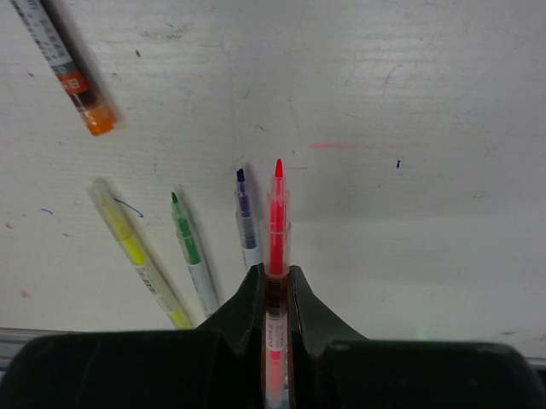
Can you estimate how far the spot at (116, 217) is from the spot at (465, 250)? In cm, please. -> about 18 cm
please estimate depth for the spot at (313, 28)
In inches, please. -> about 4 in
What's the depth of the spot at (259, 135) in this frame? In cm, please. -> about 14 cm
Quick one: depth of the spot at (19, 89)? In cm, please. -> about 13 cm
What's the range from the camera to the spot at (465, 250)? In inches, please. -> about 7 in
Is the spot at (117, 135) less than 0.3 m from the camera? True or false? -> true
